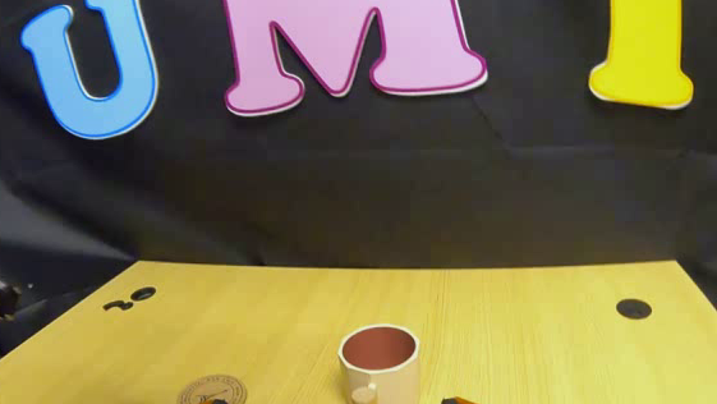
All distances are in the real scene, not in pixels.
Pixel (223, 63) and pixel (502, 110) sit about 15.5 inches from each other.
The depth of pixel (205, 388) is 17.4 inches.
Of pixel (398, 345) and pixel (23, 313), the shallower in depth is pixel (398, 345).
